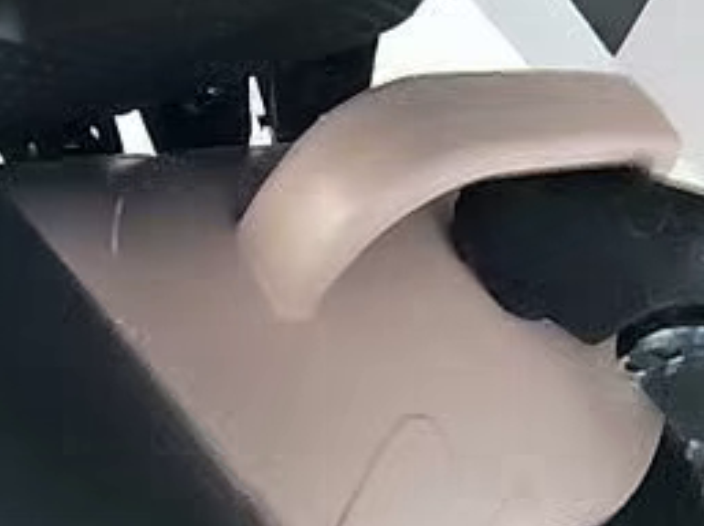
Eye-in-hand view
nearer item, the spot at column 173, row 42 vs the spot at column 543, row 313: The spot at column 173, row 42
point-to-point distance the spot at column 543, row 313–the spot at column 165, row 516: 0.06 m
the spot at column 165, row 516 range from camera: 0.06 m
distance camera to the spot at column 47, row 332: 0.06 m
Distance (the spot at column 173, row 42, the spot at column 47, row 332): 0.03 m
